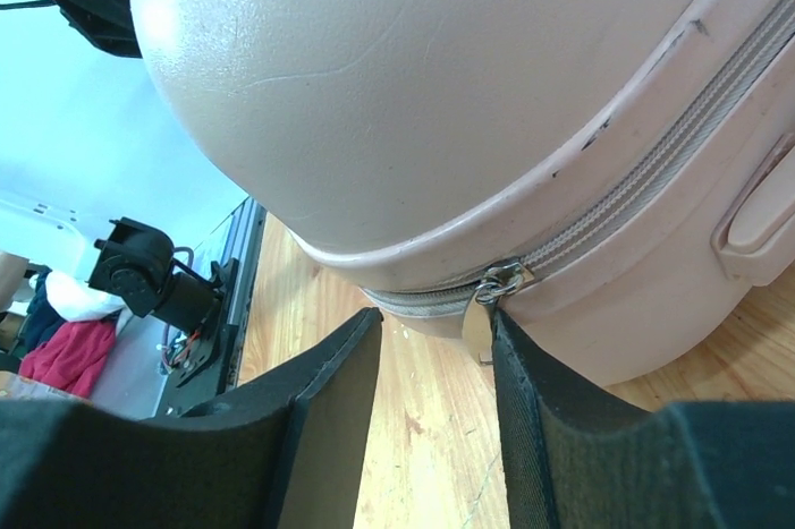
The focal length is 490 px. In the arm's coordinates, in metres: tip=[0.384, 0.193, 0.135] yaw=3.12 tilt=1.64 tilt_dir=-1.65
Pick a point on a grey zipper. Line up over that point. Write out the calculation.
Grey zipper: at (441, 299)
Spot straight below the gripper: (432, 318)
Error right in the image ≈ 0.007 m
Error up in the image ≈ 0.000 m
Image right, in the arm's axes = (cos(yaw), sin(yaw)) = (cos(3.12), sin(3.12)) = (-1.000, 0.022)
Image up, in the arm's axes = (-sin(yaw), cos(yaw)) = (-0.022, -1.000)
Move = error right × image right + error up × image up = 0.007 × (-1.000, 0.022) + 0.000 × (-0.022, -1.000) = (-0.007, 0.000) m
New position = tip + move = (0.384, 0.193) + (-0.007, 0.000) = (0.377, 0.193) m
Distance to move = √((-0.007)² + 0.000²) = 0.007 m
Lined up to begin with (within 0.02 m)? 0.007 < 0.02, so yes
